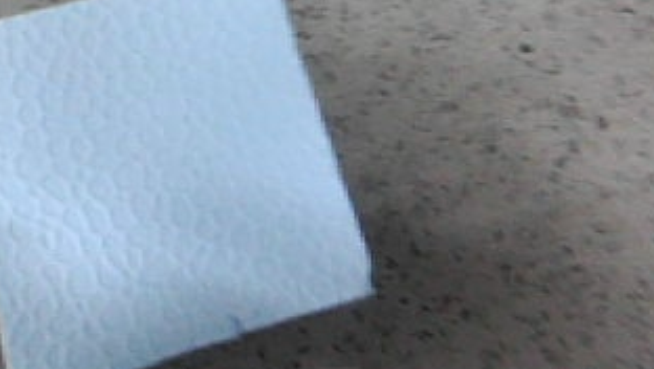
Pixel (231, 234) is 0.060m above the work surface.
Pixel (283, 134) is 0.060m above the work surface.
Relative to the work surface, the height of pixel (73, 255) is 0.060m.
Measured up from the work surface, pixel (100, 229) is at 0.060m.
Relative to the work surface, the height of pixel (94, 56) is 0.060m.
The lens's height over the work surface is 0.223m.
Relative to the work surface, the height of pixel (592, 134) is 0.000m.
